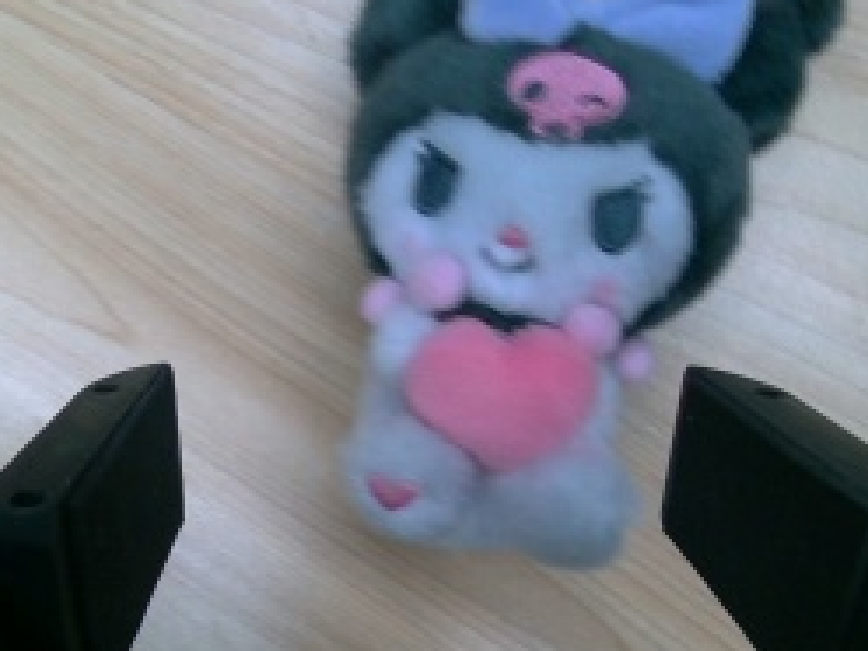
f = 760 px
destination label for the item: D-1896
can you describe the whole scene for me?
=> a soft plush toy lies face up on a light wood-grain surface, with a blue-purple bow on its black hood and a pink heart held to its chest. two black gripper jaws come in from the left and right edges, with the toy between and beyond them. the picture is a bit blurry.
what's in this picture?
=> a plush character toy with a black hood and a pink skull on its forehead is holding a pink heart on a light wood-grain surface.
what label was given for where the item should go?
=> D-1896
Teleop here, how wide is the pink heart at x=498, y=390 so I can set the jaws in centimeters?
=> Maybe 2.8 cm.
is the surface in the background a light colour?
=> yes, it's light
